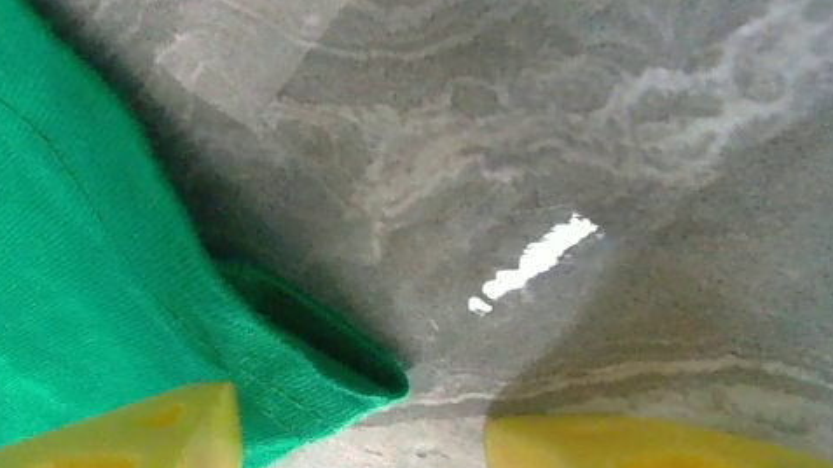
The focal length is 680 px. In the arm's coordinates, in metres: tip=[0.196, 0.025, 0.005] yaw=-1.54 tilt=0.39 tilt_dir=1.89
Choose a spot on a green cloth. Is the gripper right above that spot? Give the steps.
Green cloth: pixel (16, 283)
Going straight down, the gripper lands at: (378, 410)
Error right in the picture: about -0.058 m
Error up in the picture: about 0.009 m
Picture right, in the arm's axes = (cos(yaw), sin(yaw)) = (cos(-1.54), sin(-1.54)) = (0.031, -1.000)
Picture up, in the arm's axes = (-sin(yaw), cos(yaw)) = (1.000, 0.031)
Move = error right * picture right + error up * picture up = -0.058 * (0.031, -1.000) + 0.009 * (1.000, 0.031) = (0.007, 0.058) m
Goal = tip + move = (0.196, 0.025) + (0.007, 0.058) = (0.203, 0.083) m
Length of the move = sqrt(0.007^2 + 0.058^2) = 0.058 m
Lined up (within 0.02 m)? 0.058 >= 0.02, so no
